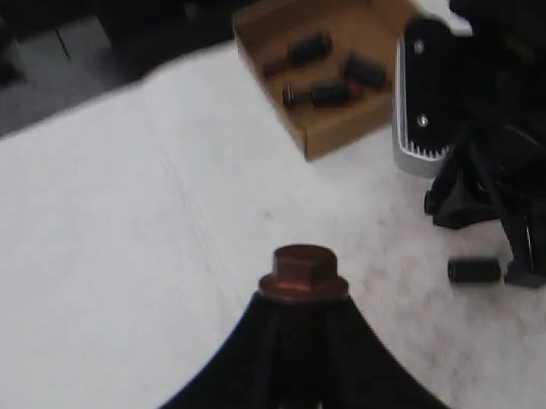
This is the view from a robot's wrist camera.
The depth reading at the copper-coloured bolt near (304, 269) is 10.6cm.
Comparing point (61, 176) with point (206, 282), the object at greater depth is point (61, 176).
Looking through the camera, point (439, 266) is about 42.7cm away.
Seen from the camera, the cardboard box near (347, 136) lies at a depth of 51.7cm.
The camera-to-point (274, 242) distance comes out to 45.6cm.
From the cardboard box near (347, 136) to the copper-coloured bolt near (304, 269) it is 42.6cm.
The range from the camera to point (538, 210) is 27.3cm.
